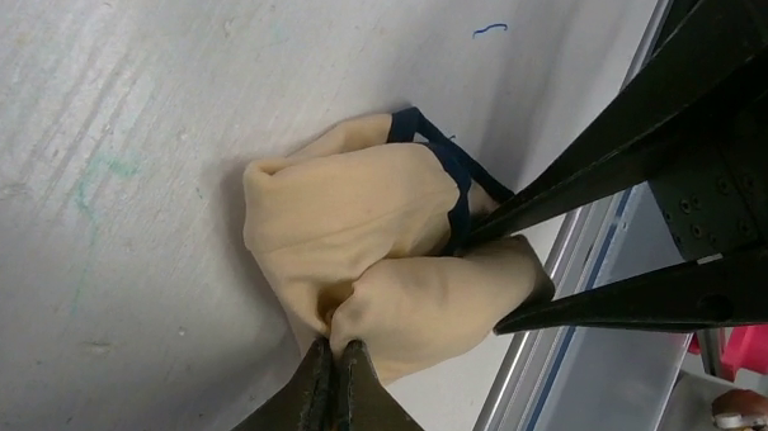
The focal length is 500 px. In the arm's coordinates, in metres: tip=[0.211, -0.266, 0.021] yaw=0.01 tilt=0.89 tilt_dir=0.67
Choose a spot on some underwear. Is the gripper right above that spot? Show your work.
Underwear: pixel (375, 261)
Going straight down, the gripper lands at: (313, 331)
Offset right in the image ~ 0.009 m
Offset up in the image ~ 0.026 m
Image right, in the arm's axes = (cos(yaw), sin(yaw)) = (cos(0.01), sin(0.01)) = (1.000, 0.010)
Image up, in the arm's axes = (-sin(yaw), cos(yaw)) = (-0.010, 1.000)
Move = offset right * image right + offset up * image up = 0.009 * (1.000, 0.010) + 0.026 * (-0.010, 1.000) = (0.009, 0.026) m
New position = tip + move = (0.211, -0.266) + (0.009, 0.026) = (0.220, -0.240) m
Length of the move = sqrt(0.009**2 + 0.026**2) = 0.028 m
Lined up (within 0.02 m)? 0.028 >= 0.02, so no
